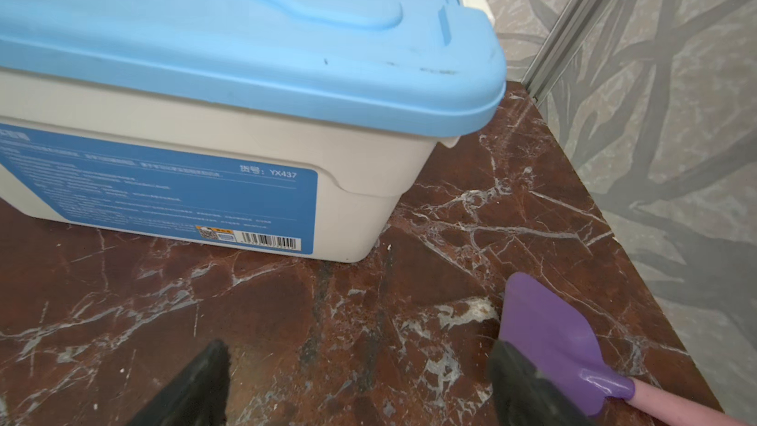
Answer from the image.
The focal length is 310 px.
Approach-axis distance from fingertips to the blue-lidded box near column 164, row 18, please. 0.067 m
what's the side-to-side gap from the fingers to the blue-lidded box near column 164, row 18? left 0.069 m
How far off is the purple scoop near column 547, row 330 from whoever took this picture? 0.234 m
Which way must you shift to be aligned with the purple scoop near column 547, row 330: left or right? right
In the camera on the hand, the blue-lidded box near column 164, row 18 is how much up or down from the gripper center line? up 0.085 m
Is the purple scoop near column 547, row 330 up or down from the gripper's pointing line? down
